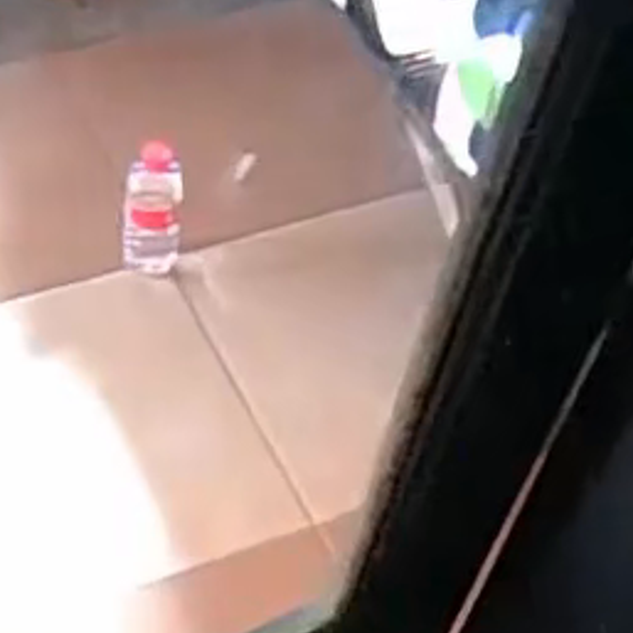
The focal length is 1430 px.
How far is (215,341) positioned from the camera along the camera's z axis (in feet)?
5.706

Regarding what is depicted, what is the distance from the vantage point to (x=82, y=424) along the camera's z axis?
1.644m

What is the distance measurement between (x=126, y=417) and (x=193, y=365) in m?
0.109

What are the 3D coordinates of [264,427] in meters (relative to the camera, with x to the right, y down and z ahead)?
(-0.062, 0.131, 1.716)

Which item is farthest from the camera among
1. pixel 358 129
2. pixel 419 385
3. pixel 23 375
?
pixel 358 129

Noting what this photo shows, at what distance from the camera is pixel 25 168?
1.817 metres

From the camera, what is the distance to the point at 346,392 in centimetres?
176.7

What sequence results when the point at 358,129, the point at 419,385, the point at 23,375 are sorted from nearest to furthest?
the point at 419,385, the point at 23,375, the point at 358,129

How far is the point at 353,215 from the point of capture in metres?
1.841

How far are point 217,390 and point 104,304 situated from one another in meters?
0.170

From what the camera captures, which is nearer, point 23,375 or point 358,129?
point 23,375

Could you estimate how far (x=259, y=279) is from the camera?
1787 millimetres

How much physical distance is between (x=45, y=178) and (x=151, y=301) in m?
0.226

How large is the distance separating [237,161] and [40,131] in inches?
10.20

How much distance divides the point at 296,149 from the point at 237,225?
14.0cm

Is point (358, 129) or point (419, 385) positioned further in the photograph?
point (358, 129)

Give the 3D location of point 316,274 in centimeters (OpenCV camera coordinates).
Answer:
(-0.1, -5.3, 180.8)

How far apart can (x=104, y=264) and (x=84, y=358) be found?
0.581 feet

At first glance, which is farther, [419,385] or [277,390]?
[277,390]

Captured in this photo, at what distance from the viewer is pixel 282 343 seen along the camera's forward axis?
1758mm

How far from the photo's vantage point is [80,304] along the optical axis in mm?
1695

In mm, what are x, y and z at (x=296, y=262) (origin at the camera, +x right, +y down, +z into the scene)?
(-25, -68, 1803)

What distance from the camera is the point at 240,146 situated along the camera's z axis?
1.801 m
